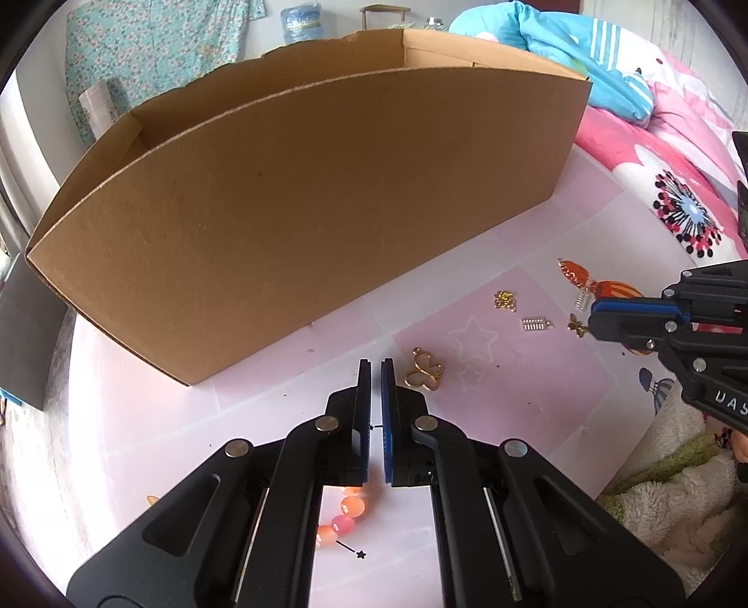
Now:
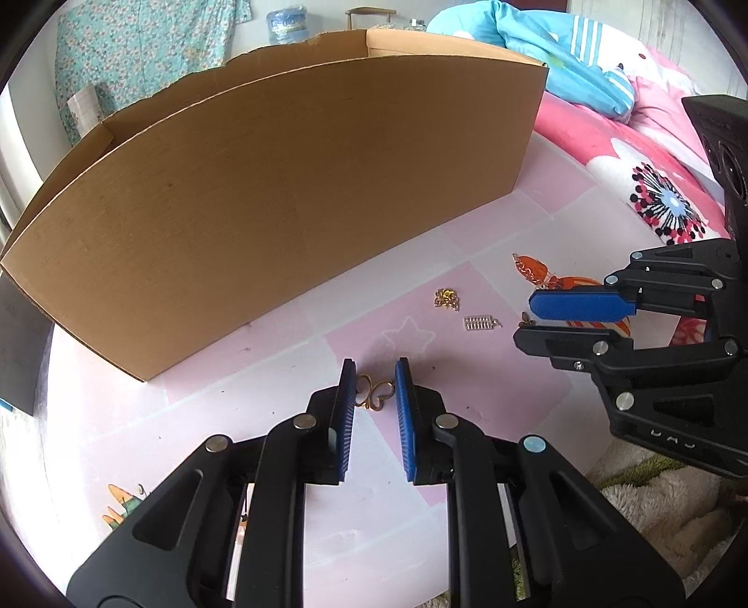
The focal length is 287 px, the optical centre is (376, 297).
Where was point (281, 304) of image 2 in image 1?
[344, 304]
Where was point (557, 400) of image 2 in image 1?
[601, 395]
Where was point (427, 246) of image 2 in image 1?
[482, 249]
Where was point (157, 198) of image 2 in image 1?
[241, 187]
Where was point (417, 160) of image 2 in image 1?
[485, 167]
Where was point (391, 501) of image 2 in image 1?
hidden
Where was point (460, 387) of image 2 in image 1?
[522, 384]
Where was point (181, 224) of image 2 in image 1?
[264, 218]
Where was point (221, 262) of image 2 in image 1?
[298, 260]
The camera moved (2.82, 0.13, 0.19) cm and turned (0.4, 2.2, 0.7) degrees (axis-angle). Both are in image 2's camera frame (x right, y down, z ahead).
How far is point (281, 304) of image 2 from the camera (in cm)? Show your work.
Match in image 1: (344, 304)
Lens distortion: small
Corrected for the turn = (344, 304) rotated by (-0.4, -2.2, -0.7) degrees = (333, 307)
Disparity in x = 333 - 281 = 52 px
Pixels from centre = 333 - 376 = -43 px
Depth = (focal length × move right - pixels from centre × move ahead) / disparity = (287 × 2.82 - (-43) × 0.19) / 52 = (809.34 - (-8.17)) / 52 = 817.51 / 52 = 15.7 cm
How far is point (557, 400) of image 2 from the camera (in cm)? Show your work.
Match in image 1: (601, 395)
Lens distortion: too large to triangulate
Depth by eye ≈ 11.6 cm
